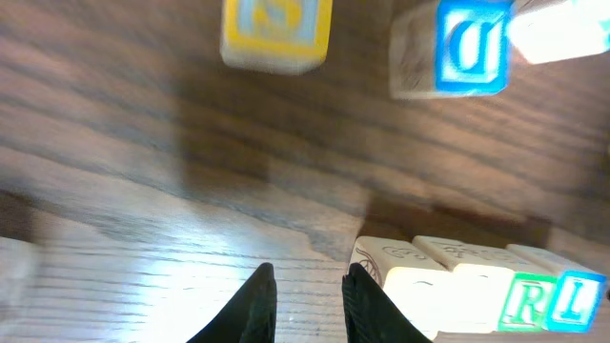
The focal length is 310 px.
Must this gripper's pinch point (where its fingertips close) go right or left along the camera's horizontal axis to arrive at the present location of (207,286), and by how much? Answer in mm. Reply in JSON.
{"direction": "left", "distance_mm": 40}

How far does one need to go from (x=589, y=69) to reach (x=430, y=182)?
108 mm

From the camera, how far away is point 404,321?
0.061 metres

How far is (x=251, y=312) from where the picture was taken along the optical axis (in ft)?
0.210

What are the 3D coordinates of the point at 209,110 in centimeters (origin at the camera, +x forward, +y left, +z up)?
(11.4, 3.6, 2.3)

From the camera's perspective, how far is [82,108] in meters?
0.103

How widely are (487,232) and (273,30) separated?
147 millimetres

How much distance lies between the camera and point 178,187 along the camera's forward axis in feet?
0.383

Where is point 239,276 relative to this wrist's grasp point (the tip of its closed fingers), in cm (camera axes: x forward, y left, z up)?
(3.5, 2.7, -1.0)

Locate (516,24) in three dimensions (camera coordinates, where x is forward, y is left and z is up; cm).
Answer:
(13.7, -9.3, 6.6)

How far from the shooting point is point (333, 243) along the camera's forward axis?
0.455 feet

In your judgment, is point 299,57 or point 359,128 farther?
point 359,128

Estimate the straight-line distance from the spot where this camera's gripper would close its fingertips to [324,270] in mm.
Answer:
47

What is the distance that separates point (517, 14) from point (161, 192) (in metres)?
0.166

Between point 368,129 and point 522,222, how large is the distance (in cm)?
10.8

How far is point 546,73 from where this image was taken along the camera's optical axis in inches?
6.04

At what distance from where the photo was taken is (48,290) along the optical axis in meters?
0.111

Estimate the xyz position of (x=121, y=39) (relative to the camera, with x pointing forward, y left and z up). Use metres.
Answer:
(0.103, 0.062, 0.044)

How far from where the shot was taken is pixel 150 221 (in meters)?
0.116

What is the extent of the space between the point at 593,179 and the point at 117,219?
0.243m

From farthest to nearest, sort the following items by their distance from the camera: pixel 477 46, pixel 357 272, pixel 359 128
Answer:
pixel 359 128
pixel 477 46
pixel 357 272

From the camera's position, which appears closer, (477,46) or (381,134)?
(477,46)

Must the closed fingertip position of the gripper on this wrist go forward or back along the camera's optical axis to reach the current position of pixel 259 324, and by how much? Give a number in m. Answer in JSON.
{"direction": "back", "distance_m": 0.025}

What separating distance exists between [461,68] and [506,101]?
2.46 inches

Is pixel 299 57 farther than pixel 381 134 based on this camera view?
No

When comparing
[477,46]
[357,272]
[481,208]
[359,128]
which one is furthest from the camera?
[481,208]

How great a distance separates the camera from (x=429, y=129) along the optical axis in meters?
0.141
